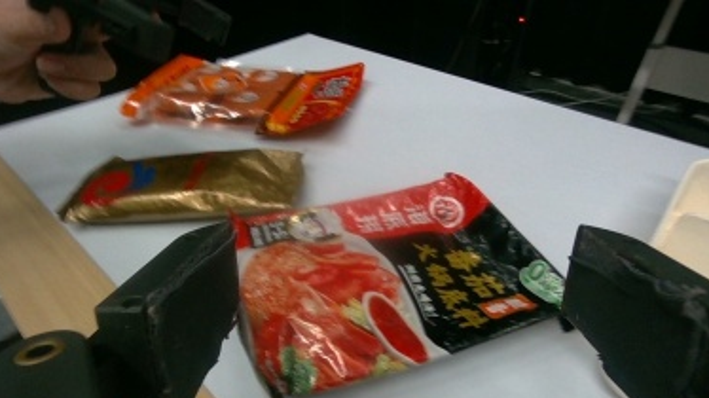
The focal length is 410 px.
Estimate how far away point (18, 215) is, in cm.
38.0
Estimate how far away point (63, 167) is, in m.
0.41
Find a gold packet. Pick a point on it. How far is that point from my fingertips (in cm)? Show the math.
Where the fingertips would meet: at (391, 251), depth ≈ 11.2 cm
Gold packet: at (207, 184), depth ≈ 33.6 cm
Ahead = object depth - fingertip depth = 33.6 - 11.2 = 22.4 cm
Right of the fingertips ≈ -13.3 cm
Down from the fingertips ≈ -4.1 cm
Straight-line distance = √(ahead² + right² + down²) = √(22.4² + (-13.3)² + (-4.1)²) = 26.4 cm
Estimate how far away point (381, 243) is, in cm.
28.6
